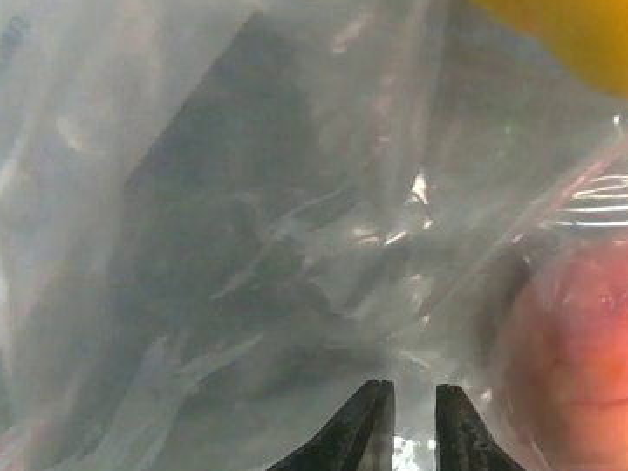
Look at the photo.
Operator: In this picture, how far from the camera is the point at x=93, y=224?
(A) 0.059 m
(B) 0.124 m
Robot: B
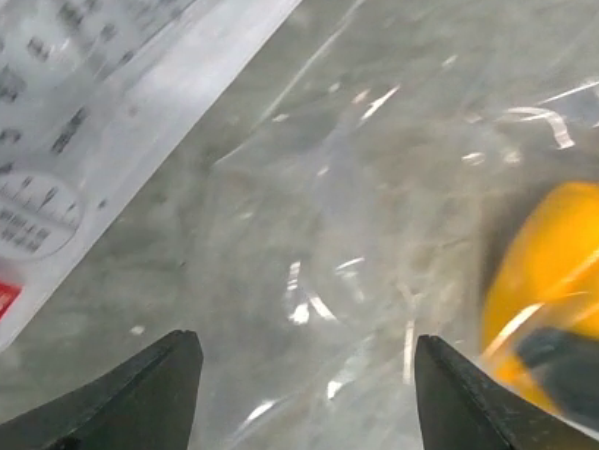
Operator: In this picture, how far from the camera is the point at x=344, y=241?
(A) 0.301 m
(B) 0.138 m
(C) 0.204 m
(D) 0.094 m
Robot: C
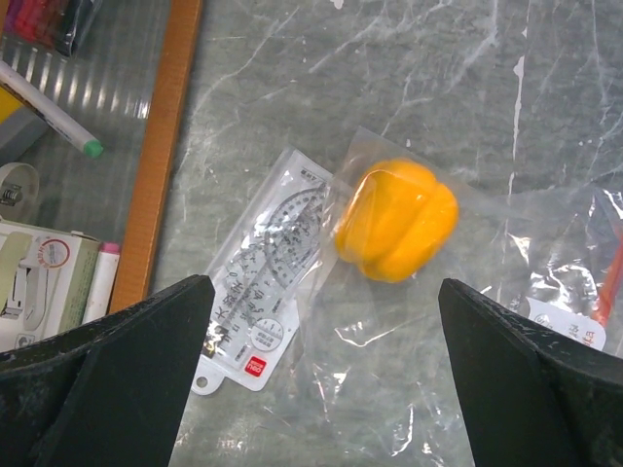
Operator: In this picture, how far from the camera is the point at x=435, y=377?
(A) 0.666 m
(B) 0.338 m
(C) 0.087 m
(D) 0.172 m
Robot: B
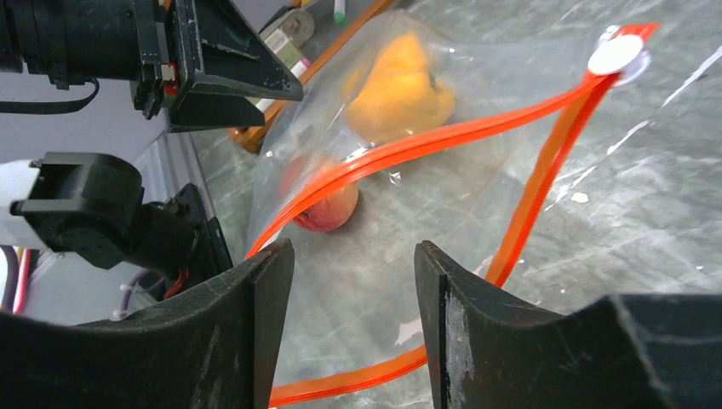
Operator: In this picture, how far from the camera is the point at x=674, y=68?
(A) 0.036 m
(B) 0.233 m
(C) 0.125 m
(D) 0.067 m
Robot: B
